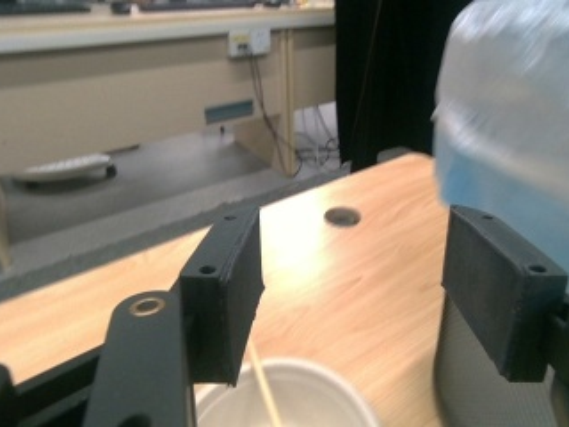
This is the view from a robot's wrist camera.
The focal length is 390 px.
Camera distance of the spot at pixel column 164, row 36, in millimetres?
1330 millimetres.
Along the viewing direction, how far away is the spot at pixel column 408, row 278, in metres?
0.421 metres.
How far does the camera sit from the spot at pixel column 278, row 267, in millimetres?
444 millimetres.
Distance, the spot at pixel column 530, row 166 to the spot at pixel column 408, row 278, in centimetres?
31.0 centimetres.
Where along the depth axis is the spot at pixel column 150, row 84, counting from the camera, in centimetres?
138.6 centimetres.
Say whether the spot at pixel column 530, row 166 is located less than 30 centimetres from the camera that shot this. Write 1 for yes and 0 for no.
1
